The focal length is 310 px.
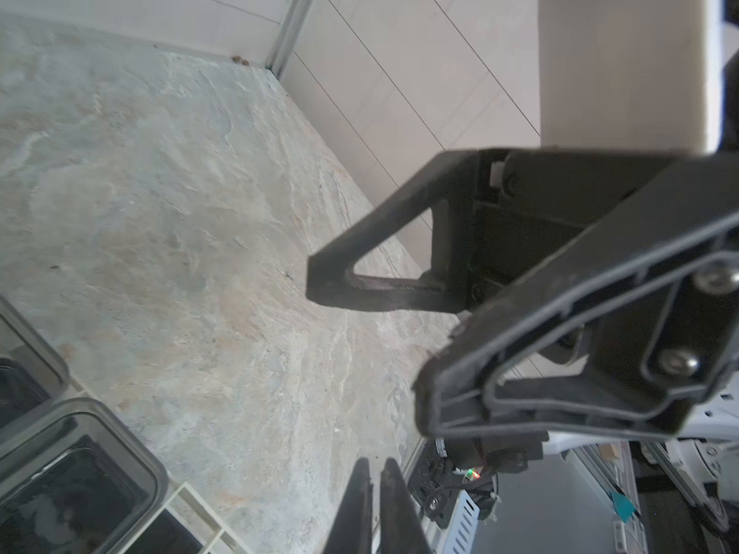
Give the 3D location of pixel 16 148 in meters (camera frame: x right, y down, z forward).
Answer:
(-0.346, -0.118, 0.317)

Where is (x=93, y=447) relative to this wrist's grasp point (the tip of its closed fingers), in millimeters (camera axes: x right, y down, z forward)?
(-204, 63, 133)

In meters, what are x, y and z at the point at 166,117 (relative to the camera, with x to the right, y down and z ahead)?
(-0.285, -0.209, 0.451)

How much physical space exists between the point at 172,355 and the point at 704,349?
359mm

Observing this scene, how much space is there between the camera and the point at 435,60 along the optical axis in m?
0.567

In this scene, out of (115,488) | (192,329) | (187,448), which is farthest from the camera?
(192,329)

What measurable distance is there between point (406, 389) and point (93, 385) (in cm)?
35.4

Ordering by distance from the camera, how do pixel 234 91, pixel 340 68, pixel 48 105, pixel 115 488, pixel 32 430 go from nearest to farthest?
pixel 32 430
pixel 115 488
pixel 48 105
pixel 234 91
pixel 340 68

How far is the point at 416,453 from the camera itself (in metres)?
0.409

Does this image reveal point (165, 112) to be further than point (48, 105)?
Yes

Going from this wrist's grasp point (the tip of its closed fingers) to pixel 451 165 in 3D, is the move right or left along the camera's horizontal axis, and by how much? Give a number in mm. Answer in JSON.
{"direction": "right", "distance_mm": 31}

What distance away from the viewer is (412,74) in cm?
59.3

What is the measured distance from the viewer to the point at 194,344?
0.318 m

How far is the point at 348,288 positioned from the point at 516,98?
0.554 metres

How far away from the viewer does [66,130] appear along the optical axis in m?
0.356

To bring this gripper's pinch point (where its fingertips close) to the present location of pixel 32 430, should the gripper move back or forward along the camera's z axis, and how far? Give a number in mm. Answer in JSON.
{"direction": "forward", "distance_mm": 65}

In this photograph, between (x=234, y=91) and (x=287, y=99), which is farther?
(x=287, y=99)

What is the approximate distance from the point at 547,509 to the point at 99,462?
2.047ft

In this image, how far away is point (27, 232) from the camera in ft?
0.940

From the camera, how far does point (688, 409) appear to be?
0.256 ft

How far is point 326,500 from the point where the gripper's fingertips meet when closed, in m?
0.280

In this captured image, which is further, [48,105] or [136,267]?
[48,105]

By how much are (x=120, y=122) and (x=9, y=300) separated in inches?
9.77

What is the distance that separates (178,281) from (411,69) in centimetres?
52.7

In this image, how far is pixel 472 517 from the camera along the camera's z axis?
409mm

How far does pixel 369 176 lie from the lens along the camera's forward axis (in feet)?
2.322

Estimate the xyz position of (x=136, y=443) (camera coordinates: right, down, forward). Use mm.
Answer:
(-131, 88, 174)
